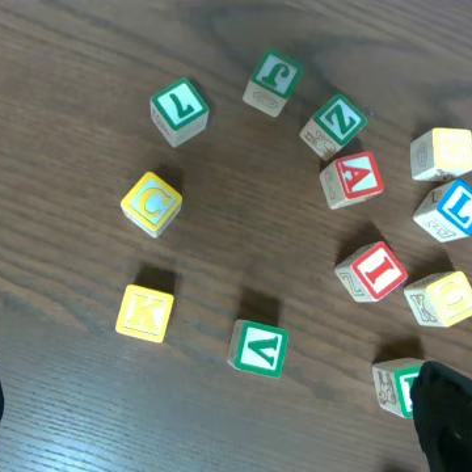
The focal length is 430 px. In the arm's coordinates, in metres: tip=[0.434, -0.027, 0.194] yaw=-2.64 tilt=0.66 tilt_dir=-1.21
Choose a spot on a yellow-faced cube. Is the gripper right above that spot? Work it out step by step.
Yellow-faced cube: pixel (146, 303)
Going straight down, the gripper lands at: (169, 341)
Offset right in the image ≈ -0.017 m
Offset up in the image ≈ 0.024 m
Image right, in the arm's axes = (cos(yaw), sin(yaw)) = (cos(-2.64), sin(-2.64)) = (-0.877, -0.481)
Image up, in the arm's axes = (-sin(yaw), cos(yaw)) = (0.481, -0.877)
Move = offset right · image right + offset up · image up = -0.017 · (-0.877, -0.481) + 0.024 · (0.481, -0.877) = (0.026, -0.013) m
Target = tip + move = (0.434, -0.027) + (0.026, -0.013) = (0.460, -0.040) m
Distance to move = √(0.026² + (-0.013)²) = 0.029 m
Lined up (within 0.02 m)? 0.029 ≥ 0.02, so no
